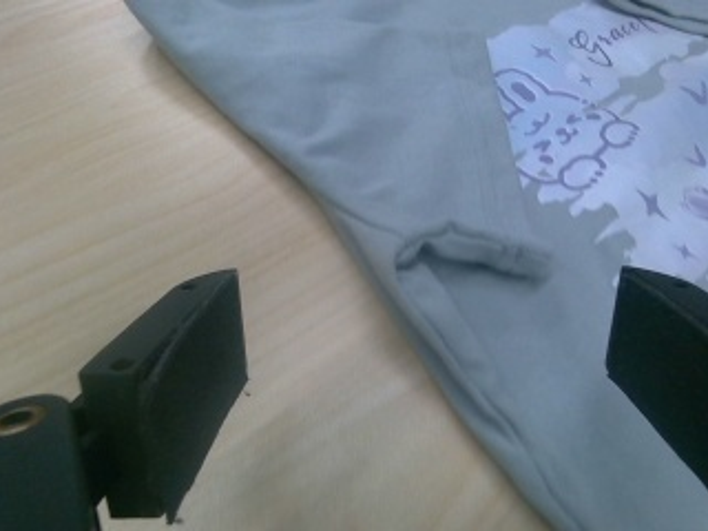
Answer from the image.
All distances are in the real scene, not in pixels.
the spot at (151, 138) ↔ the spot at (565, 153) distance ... 17 cm.
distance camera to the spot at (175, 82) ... 21 cm.
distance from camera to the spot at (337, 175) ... 18 cm.
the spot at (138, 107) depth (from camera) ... 20 cm.
